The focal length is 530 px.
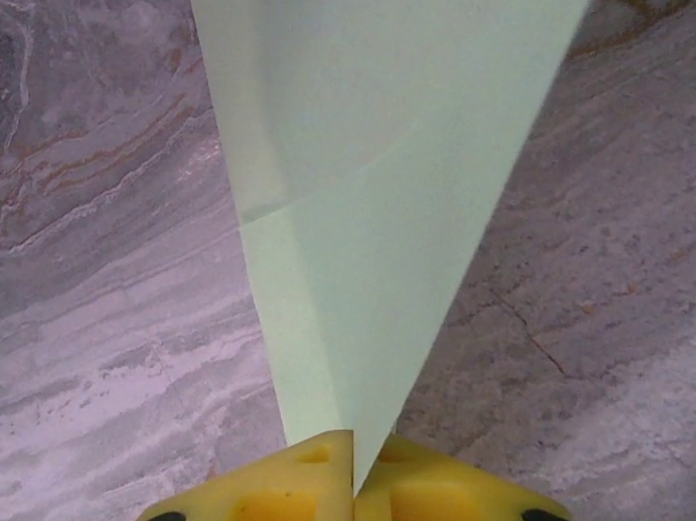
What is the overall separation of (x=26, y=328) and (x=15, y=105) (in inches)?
2.17

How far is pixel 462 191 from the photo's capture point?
0.345ft

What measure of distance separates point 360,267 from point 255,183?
0.030m

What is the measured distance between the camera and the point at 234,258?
11.4cm

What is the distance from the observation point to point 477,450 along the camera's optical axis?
102 millimetres

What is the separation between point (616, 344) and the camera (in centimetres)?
9.8

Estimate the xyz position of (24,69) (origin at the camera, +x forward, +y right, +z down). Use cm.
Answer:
(12.9, -8.0, -4.7)

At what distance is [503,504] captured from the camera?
64 millimetres

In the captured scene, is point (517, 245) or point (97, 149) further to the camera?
point (97, 149)

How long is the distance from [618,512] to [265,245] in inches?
3.36

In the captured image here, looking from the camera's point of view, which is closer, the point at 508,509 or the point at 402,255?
the point at 508,509

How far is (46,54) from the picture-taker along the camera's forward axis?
0.419ft

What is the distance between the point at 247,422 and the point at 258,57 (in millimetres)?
80

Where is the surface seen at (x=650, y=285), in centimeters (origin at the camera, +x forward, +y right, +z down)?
(9.7, 5.6, 0.5)

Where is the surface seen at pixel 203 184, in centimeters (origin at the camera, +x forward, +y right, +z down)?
(11.7, -3.2, -1.7)

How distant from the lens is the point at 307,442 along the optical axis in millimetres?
83

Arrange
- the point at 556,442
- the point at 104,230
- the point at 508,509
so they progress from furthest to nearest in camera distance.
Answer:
1. the point at 104,230
2. the point at 556,442
3. the point at 508,509

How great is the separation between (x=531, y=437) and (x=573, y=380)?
0.044 feet

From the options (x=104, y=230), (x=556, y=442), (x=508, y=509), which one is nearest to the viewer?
(x=508, y=509)

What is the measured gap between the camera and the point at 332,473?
7.3 cm

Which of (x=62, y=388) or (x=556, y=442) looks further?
(x=62, y=388)

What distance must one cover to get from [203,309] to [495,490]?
7.2 cm

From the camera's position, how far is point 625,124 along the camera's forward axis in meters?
0.099
